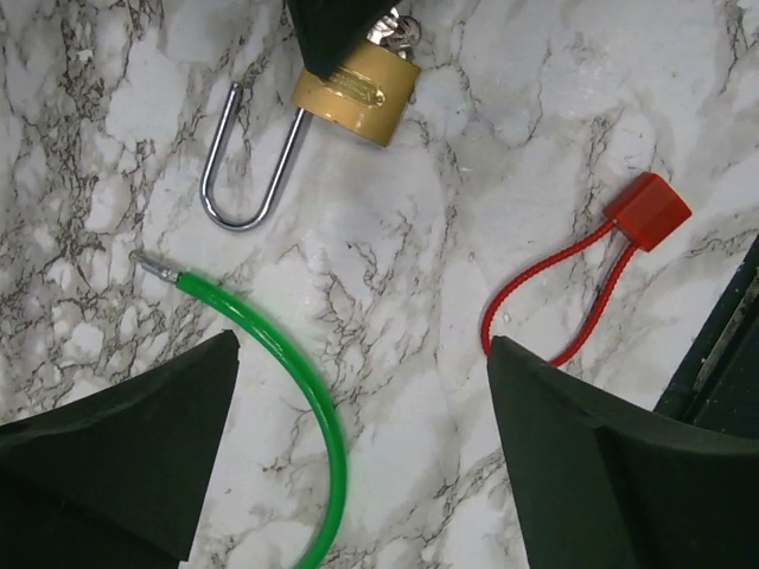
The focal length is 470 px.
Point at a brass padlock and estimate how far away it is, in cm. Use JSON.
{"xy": [364, 97], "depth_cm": 24.4}
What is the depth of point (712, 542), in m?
0.06
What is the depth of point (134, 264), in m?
0.29
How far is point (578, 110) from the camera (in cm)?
25.7
